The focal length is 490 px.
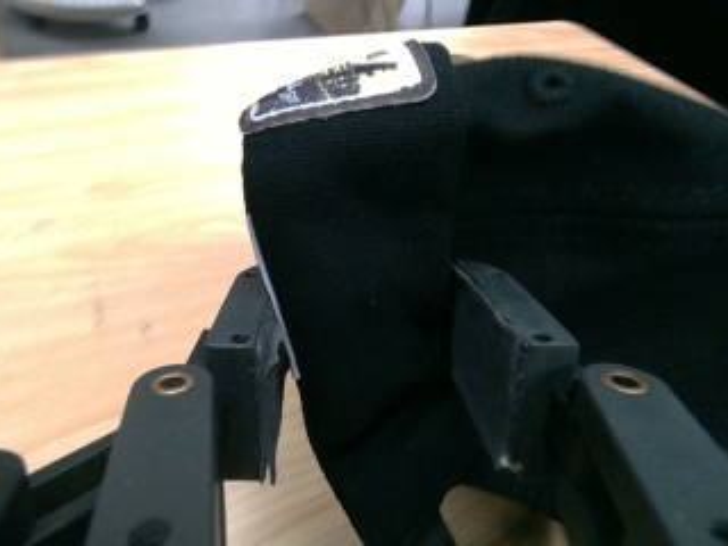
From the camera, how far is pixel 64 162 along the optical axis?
30.3cm

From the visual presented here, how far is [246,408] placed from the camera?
0.074 meters

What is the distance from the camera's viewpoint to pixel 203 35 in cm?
161.4

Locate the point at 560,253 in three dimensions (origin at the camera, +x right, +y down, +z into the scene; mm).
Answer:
(45, -4, 118)

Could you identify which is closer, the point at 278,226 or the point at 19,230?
the point at 278,226

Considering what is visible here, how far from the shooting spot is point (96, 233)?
0.269 meters

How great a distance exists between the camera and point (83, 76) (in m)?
0.376

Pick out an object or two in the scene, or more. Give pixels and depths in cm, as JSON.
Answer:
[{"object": "glossy sticker", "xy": [344, 83], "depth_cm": 8.3}]

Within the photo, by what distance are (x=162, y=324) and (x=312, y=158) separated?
18.8 centimetres

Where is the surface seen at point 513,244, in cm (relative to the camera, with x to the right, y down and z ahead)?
(3.4, -0.7, 11.8)

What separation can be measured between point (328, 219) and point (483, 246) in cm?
4.8

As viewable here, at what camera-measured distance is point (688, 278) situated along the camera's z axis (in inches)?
4.59

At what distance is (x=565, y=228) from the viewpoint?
4.49 inches

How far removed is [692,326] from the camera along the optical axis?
125 mm

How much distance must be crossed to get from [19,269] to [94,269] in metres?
0.037

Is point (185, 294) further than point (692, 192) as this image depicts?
Yes

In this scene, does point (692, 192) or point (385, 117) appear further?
point (692, 192)

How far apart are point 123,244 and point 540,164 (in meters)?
0.237
